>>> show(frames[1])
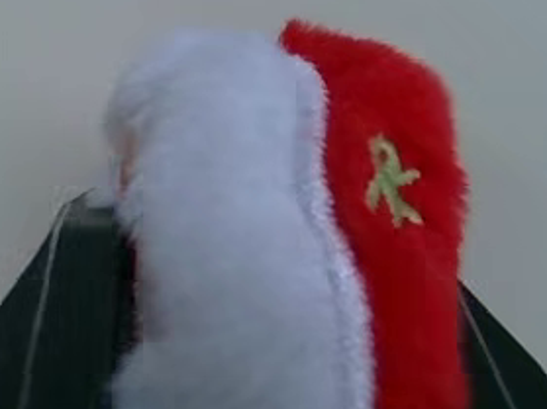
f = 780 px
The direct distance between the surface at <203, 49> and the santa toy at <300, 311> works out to 0.03 meters.
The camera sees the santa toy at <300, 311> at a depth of 0.06 meters.
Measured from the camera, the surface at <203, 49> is 0.08 meters away.
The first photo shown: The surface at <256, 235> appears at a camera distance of 0.06 meters.
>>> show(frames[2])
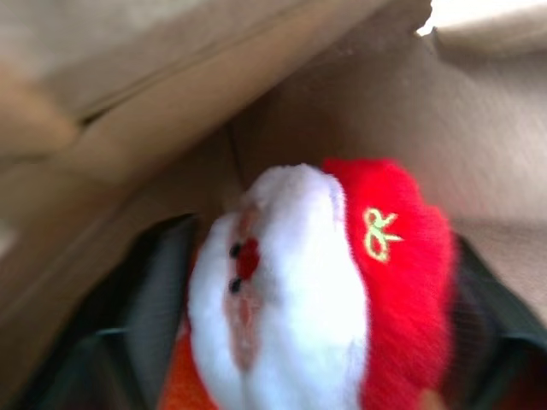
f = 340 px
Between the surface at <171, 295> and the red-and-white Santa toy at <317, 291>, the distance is 0.03 meters.
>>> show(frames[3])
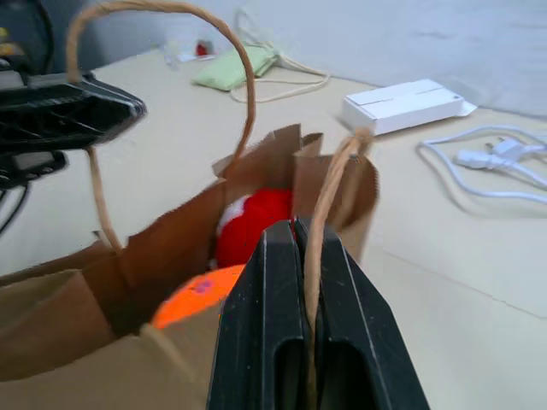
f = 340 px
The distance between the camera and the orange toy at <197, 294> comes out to 0.20 meters.
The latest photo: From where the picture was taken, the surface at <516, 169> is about 0.42 meters away.
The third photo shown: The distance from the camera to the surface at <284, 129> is 0.28 meters.
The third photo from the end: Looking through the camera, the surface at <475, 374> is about 0.07 meters away.
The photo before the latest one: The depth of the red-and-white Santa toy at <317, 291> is 0.06 meters.
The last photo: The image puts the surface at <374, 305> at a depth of 0.06 meters.
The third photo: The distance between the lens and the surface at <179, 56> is 0.88 meters.
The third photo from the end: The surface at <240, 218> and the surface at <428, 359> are 0.02 meters apart.
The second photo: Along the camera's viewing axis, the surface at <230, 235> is 0.08 meters out.
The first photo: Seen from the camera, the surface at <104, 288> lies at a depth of 0.06 meters.
